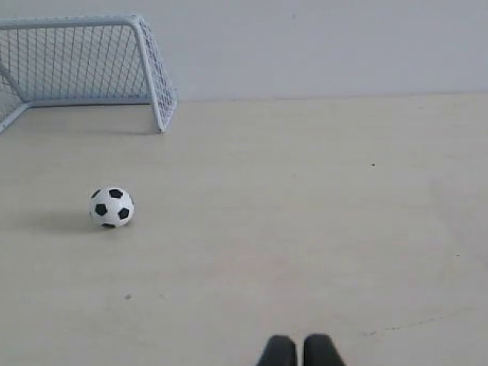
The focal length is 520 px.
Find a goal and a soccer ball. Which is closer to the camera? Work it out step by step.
Goal: pixel (28, 63), depth ≈ 62.5 cm
Soccer ball: pixel (112, 206), depth ≈ 42.9 cm
Compare the depths: 42.9 < 62.5
Closer to the camera: soccer ball
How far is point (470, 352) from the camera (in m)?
0.332
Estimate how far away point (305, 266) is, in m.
0.403
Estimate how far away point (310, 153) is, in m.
0.545
